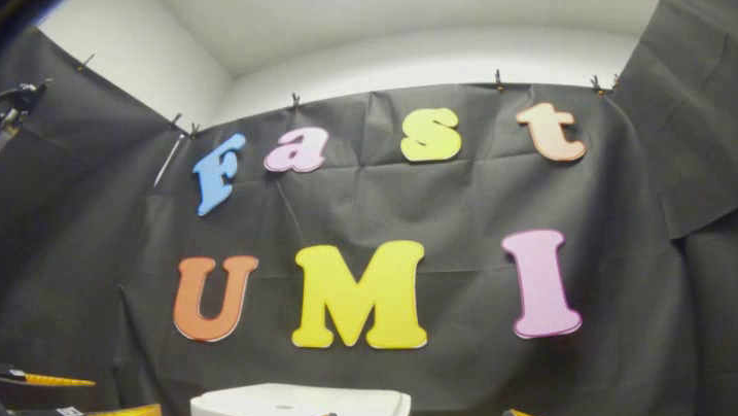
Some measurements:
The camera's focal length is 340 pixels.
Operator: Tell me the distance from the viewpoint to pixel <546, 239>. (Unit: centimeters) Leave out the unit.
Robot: 72.7
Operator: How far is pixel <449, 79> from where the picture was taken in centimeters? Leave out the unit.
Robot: 121.2
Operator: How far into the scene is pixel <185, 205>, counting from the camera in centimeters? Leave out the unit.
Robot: 116.0
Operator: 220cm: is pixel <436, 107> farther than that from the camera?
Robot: no
